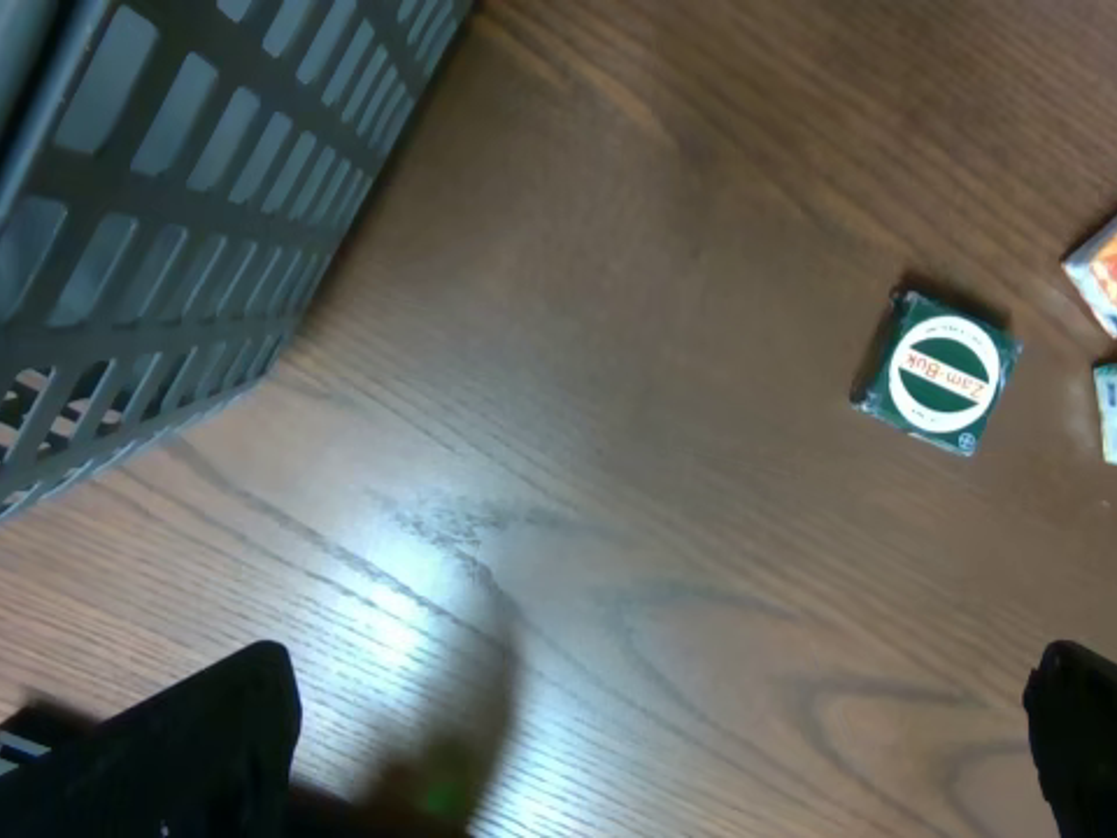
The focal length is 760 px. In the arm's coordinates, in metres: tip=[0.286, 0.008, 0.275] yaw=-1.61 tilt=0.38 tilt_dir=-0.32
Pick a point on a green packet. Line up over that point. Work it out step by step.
Green packet: at (934, 382)
Where the gripper would land: (591, 436)
Offset right in the picture ≈ 0.163 m
Offset up in the picture ≈ 0.028 m
Picture right, in the arm's axes = (cos(yaw), sin(yaw)) = (cos(-1.61), sin(-1.61)) = (-0.039, -0.999)
Picture up, in the arm's axes = (-sin(yaw), cos(yaw)) = (0.999, -0.039)
Move = offset right × picture right + offset up × picture up = 0.163 × (-0.039, -0.999) + 0.028 × (0.999, -0.039) = (0.022, -0.164) m
Goal = tip + move = (0.286, 0.008) + (0.022, -0.164) = (0.308, -0.156) m
Length of the move = √(0.022² + (-0.164)²) = 0.165 m
Already lined up (within 0.02 m)? 0.165 ≥ 0.02, so no
